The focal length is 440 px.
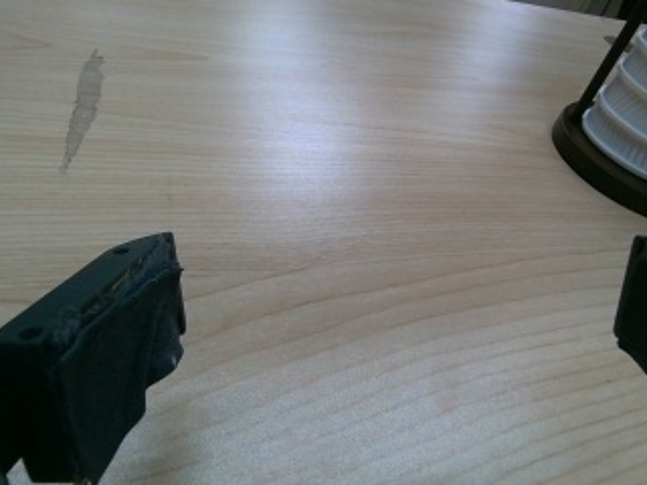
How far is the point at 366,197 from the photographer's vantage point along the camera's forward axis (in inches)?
7.26

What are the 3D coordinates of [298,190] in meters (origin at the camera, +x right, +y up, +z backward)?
(-0.010, 0.021, -0.179)

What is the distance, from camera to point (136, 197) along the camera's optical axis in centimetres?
16.1

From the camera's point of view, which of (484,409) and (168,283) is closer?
(168,283)

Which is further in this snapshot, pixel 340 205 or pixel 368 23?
pixel 368 23

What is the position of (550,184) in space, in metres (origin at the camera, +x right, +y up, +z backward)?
(0.119, 0.030, -0.221)

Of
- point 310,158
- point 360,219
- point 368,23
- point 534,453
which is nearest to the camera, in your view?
point 534,453

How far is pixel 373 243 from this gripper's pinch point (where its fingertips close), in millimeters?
54

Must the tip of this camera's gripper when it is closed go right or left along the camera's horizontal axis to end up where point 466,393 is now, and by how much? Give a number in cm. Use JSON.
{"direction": "right", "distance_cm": 2.6}

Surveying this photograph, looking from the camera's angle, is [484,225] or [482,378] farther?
[484,225]

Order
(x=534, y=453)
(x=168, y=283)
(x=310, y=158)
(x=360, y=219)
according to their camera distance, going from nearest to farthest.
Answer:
1. (x=168, y=283)
2. (x=534, y=453)
3. (x=360, y=219)
4. (x=310, y=158)

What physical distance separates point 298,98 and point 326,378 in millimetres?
155

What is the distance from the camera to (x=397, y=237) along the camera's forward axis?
0.561 ft

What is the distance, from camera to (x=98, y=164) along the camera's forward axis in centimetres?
16.8

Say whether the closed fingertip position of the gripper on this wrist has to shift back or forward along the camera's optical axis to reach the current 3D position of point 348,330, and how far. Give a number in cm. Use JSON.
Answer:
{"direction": "forward", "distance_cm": 2.5}

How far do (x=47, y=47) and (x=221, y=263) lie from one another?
15.5 centimetres

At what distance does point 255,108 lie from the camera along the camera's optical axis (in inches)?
8.45

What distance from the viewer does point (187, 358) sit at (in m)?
0.12

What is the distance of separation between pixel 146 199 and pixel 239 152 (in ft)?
0.15

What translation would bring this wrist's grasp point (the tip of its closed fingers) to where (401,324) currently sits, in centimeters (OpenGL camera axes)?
(0.8, -1.9, -3.1)

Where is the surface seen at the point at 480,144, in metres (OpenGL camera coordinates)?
(0.086, 0.054, -0.234)

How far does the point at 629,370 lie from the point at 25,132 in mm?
238

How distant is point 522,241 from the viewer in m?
0.18

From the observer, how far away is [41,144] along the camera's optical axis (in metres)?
0.17

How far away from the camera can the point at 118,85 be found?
0.21m

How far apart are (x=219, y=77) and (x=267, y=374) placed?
16.4cm

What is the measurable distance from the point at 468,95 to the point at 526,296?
0.520ft
